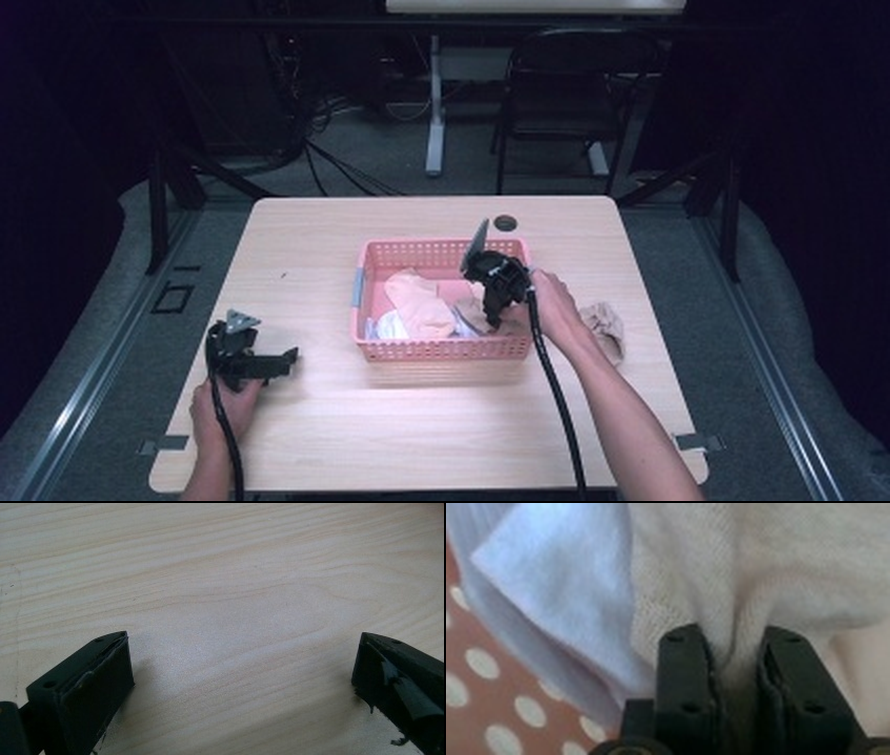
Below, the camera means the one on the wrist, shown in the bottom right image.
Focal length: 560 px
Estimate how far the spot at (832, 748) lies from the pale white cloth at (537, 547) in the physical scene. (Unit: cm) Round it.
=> 6 cm
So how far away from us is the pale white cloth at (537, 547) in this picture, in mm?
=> 94 mm
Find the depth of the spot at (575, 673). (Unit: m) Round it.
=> 0.13 m
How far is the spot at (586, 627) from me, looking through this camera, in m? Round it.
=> 0.11 m
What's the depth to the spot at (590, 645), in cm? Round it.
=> 11 cm
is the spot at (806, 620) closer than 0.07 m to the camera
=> No
